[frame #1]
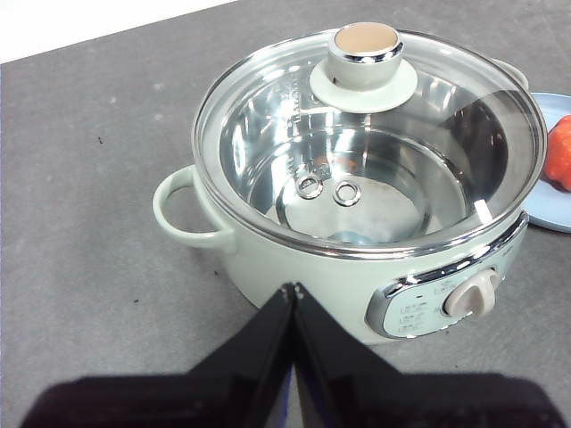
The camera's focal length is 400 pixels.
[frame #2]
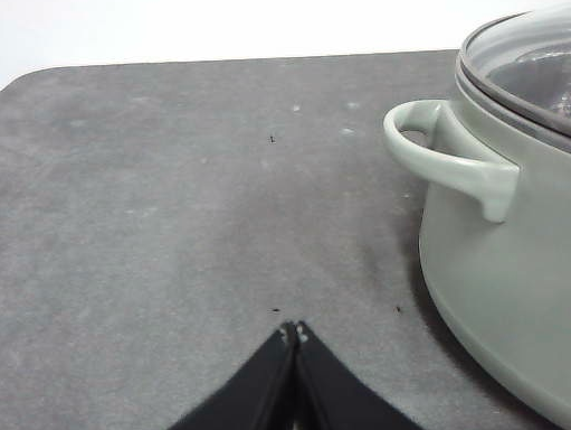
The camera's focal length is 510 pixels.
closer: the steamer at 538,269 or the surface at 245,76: The steamer at 538,269.
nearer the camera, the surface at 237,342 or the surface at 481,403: The surface at 481,403.
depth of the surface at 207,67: 706 millimetres.
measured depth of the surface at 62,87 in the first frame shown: 590 millimetres.
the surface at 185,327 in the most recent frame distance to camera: 292 millimetres.
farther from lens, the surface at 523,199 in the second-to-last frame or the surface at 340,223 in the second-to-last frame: The surface at 340,223 in the second-to-last frame.
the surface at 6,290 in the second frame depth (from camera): 325 millimetres.
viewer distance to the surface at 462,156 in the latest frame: 211 millimetres.
